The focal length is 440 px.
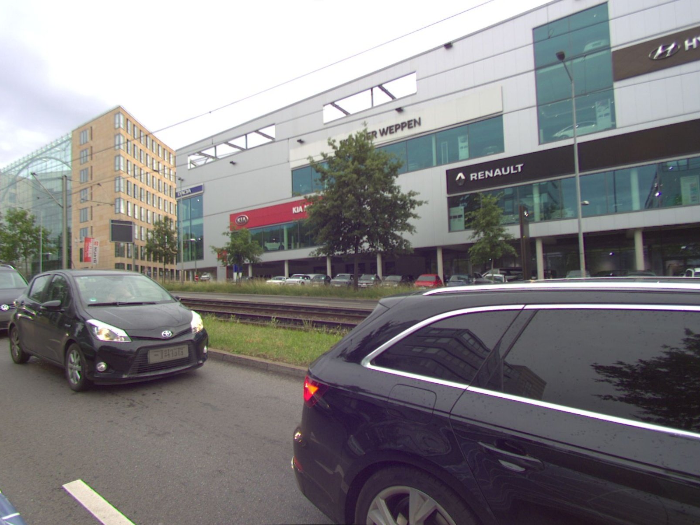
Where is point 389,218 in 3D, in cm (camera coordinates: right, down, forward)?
(264, -285, 2971)

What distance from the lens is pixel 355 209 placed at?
27.6 meters

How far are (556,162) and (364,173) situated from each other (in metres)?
14.1

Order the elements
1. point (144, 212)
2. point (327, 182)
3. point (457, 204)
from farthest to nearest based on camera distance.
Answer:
point (144, 212) > point (457, 204) > point (327, 182)

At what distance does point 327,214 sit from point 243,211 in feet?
84.5

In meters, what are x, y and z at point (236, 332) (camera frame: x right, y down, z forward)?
(-2.43, 1.45, 9.16)

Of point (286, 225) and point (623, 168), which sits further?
point (286, 225)

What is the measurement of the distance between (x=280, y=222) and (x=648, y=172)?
3261 centimetres

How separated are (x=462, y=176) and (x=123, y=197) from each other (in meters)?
56.9

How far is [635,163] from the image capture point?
2976 cm

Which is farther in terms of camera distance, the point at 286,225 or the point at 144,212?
the point at 144,212

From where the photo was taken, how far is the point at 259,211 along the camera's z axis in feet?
164

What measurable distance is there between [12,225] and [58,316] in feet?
247

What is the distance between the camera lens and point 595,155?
101ft

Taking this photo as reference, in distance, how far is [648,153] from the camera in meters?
29.2

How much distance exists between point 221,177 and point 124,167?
87.0 ft

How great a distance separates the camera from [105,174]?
70.7 m

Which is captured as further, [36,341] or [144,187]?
[144,187]

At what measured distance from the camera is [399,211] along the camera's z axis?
28153mm

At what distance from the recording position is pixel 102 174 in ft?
234

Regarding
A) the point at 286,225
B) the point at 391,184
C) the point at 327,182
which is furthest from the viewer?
the point at 286,225

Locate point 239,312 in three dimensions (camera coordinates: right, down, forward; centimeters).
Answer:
(-442, 191, 1706)

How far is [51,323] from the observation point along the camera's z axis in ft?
18.1
